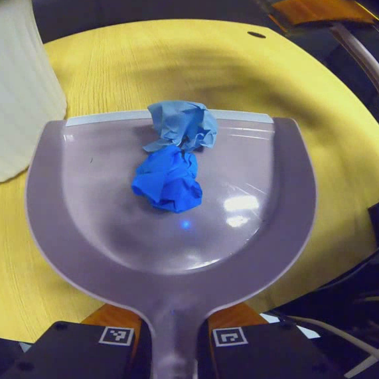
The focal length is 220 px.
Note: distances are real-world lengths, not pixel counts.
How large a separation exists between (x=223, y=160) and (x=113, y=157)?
0.079 m

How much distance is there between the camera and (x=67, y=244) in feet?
0.372

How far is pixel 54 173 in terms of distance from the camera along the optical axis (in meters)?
0.130

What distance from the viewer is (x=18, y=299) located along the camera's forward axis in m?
0.128

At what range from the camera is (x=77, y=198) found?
0.135 m

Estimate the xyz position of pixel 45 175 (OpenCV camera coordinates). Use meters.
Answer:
(-0.098, -0.013, 0.121)

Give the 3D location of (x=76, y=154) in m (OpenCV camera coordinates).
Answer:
(-0.082, -0.031, 0.139)

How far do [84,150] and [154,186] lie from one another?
63 millimetres

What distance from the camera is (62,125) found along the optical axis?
138 mm

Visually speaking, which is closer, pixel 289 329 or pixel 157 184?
pixel 289 329

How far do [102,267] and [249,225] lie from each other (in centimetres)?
10.3

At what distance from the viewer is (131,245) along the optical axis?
0.434 ft

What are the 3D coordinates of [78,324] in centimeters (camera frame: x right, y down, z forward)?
(-4.8, 6.6, 6.5)

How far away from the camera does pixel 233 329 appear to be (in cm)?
6.9

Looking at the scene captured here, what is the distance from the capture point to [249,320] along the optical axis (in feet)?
0.264

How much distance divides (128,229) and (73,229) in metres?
0.039

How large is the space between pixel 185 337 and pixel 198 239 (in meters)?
0.072

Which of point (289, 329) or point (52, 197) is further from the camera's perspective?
point (52, 197)

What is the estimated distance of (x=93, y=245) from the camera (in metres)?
0.128

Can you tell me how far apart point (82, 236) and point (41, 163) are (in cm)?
6.6

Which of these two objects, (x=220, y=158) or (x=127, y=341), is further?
(x=220, y=158)
